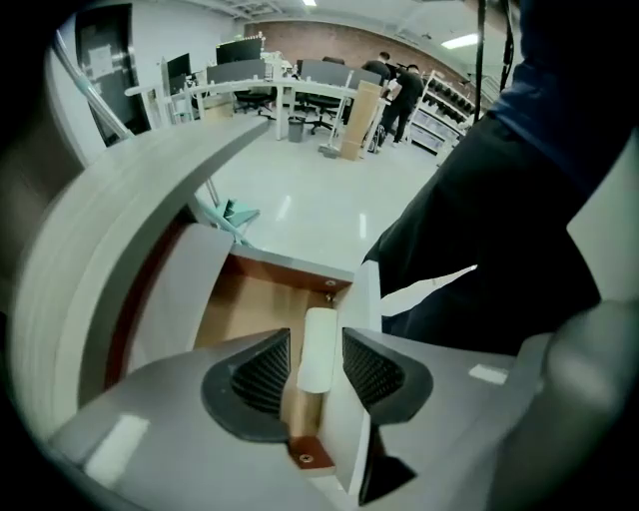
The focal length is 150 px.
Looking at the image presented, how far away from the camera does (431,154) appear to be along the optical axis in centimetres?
262.3

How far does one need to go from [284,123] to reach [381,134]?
1312 mm

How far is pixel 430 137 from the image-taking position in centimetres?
233.8

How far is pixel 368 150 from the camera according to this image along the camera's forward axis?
176.6 cm

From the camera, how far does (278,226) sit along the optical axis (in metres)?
0.93

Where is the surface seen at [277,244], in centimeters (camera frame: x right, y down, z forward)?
(-24.9, -7.0, 86.9)

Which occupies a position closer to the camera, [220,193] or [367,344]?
[367,344]

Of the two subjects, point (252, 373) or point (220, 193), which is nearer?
point (252, 373)

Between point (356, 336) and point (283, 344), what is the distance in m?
0.05

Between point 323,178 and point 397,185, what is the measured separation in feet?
2.77

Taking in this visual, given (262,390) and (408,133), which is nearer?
(262,390)

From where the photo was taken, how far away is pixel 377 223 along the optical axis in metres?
1.10

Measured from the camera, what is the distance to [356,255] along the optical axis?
925 millimetres

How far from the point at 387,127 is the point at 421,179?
1052 millimetres

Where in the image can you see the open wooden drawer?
(246, 309)

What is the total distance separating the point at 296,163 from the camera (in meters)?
1.34

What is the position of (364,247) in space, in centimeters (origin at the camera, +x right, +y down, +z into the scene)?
(30.1, -5.9, 97.0)

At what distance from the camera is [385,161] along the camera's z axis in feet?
5.69
